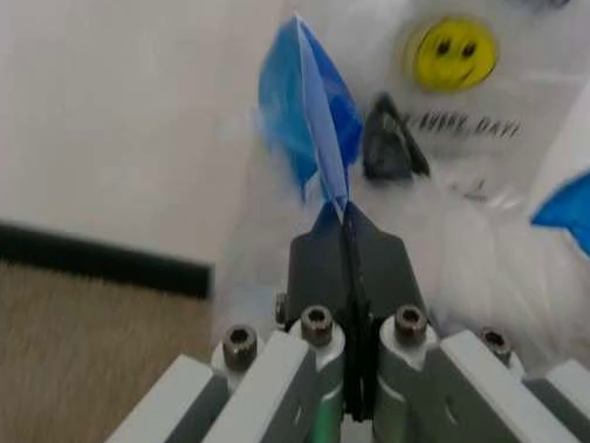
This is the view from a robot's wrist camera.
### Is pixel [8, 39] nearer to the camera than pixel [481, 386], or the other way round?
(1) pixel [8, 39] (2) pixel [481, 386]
2

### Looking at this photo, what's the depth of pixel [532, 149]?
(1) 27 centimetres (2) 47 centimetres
2

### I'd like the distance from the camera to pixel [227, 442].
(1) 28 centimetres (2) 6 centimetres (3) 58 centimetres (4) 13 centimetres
2

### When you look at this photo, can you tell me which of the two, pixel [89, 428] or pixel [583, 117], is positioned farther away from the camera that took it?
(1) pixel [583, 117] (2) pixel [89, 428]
1

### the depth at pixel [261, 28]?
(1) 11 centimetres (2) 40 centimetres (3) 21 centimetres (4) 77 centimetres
2

